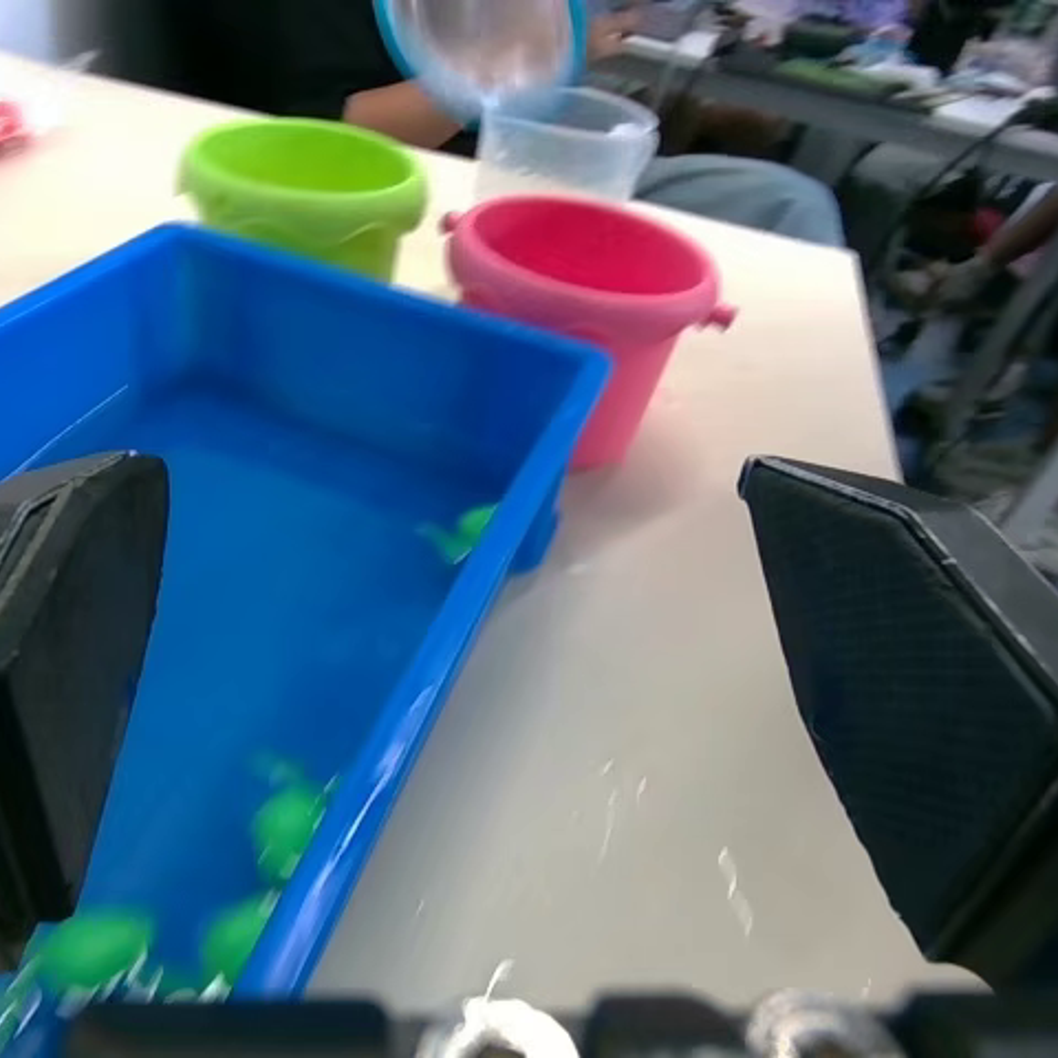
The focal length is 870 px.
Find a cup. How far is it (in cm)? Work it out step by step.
Pixel: (565, 142)
Endpoints: (479, 144), (657, 144)
Size in pixels = 657 - 479 = 178 px
True size ~ 9.3 cm
Distance = focal length * true size / size in pixels = 870 * 9.3 / 178 = 45.5 cm
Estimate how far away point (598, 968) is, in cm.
21.6
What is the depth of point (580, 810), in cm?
25.1
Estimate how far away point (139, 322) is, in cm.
33.8
